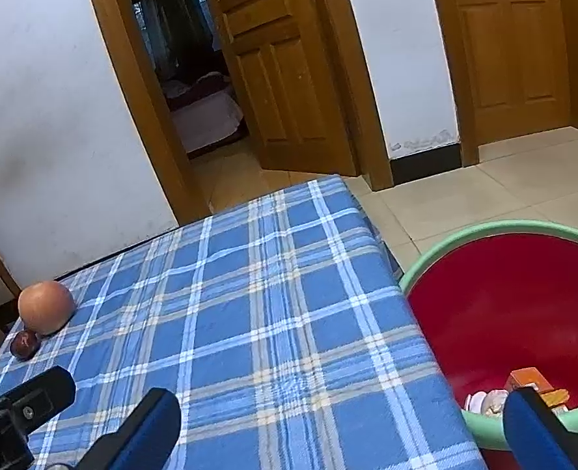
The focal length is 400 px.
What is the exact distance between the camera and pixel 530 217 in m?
1.25

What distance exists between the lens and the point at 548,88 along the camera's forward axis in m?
1.76

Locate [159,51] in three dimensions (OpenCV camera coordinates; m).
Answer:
(-1.347, -1.863, 3.610)

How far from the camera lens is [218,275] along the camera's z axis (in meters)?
0.42

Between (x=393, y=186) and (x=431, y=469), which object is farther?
(x=393, y=186)

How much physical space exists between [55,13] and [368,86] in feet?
4.53

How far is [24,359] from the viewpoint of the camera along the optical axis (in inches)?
16.14

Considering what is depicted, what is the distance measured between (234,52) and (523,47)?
62.22 inches

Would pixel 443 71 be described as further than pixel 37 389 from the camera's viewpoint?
Yes

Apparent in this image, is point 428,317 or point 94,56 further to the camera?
point 94,56

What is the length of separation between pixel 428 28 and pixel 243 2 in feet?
3.25

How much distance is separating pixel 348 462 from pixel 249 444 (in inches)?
2.63

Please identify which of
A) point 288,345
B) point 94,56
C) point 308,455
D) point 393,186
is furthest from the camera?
point 393,186

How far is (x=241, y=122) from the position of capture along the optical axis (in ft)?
11.46

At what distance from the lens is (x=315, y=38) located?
168.2 cm

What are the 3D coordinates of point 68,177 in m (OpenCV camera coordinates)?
(-1.011, -0.283, 1.621)

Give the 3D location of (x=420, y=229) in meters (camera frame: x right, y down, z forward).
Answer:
(0.478, -0.025, 1.404)

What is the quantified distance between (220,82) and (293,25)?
6.684ft

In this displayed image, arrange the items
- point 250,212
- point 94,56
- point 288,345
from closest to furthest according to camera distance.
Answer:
point 288,345 → point 250,212 → point 94,56

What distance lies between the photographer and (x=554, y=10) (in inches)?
60.95

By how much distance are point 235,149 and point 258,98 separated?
1089 mm

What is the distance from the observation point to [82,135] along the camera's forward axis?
5.081ft

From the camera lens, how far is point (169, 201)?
5.690 ft
